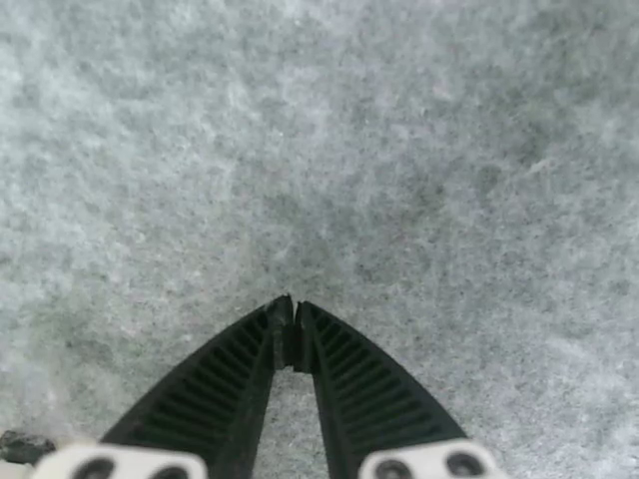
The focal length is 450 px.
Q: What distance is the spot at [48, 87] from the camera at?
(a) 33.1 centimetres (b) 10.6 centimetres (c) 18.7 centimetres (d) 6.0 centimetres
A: b
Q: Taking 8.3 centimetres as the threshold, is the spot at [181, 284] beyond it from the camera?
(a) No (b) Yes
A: b
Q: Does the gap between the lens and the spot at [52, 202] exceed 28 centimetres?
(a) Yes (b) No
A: b
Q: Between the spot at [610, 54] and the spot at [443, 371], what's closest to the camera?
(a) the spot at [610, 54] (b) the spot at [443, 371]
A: a
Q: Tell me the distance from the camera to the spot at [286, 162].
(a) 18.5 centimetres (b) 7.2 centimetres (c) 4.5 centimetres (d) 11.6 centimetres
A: d
